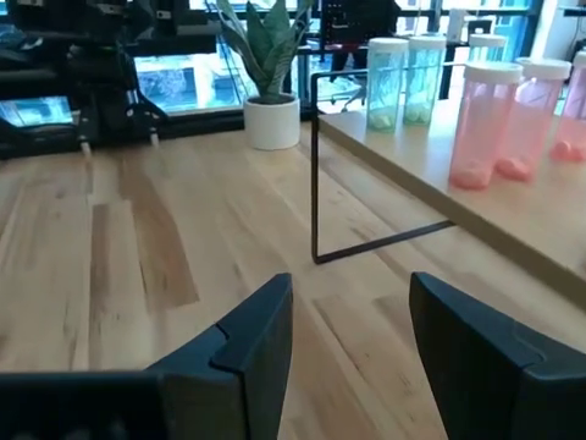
The pink bottles at (508,116) appears at a camera distance of nineteen centimetres.
The estimated depth of the surface at (27,82) from the camera is ninety-three centimetres.
The distance from the camera to the surface at (567,163) is twenty-four centimetres.
Of the two, the surface at (38,143) and the surface at (545,257), the one nearest the camera is the surface at (545,257).
